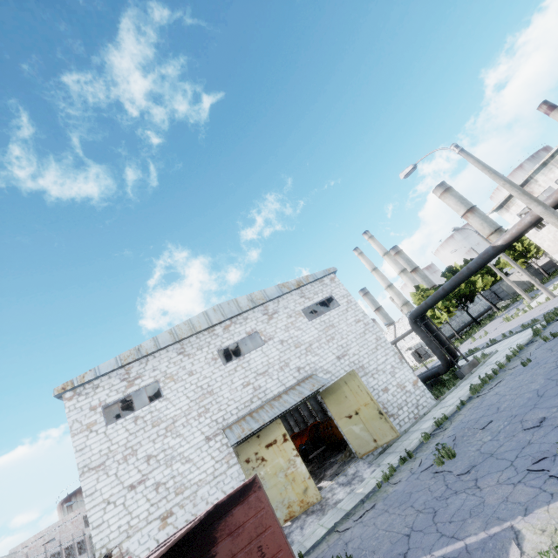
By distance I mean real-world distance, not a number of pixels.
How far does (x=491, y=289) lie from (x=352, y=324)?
171 ft

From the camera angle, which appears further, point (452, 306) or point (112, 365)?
point (452, 306)

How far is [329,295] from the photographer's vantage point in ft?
68.6

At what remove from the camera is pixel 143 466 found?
1340 centimetres

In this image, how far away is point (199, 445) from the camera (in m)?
14.3

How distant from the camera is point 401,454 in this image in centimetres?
1301

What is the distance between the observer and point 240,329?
59.7 ft

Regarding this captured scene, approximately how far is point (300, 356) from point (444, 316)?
3322 centimetres

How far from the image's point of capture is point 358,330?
19.7 metres

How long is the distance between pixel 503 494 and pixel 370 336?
1326 centimetres

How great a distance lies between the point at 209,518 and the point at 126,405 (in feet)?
54.6

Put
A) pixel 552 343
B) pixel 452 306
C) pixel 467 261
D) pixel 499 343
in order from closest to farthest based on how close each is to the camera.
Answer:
pixel 552 343 < pixel 499 343 < pixel 452 306 < pixel 467 261

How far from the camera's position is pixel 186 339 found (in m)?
17.2

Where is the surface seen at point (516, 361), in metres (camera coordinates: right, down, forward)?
(12.79, 4.44, 15.02)

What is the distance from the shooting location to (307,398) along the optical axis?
16.4 meters

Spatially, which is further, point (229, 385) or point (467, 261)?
point (467, 261)

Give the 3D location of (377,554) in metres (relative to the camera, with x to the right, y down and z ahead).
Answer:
(2.58, 7.17, 7.27)

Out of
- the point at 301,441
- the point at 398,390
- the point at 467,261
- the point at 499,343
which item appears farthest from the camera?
the point at 467,261

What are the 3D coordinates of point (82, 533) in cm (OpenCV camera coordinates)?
(-3534, 4569, 5016)

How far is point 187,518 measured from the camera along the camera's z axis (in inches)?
497

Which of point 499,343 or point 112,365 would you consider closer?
point 112,365

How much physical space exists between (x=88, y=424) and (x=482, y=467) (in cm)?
1658

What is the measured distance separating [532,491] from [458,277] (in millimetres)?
12818
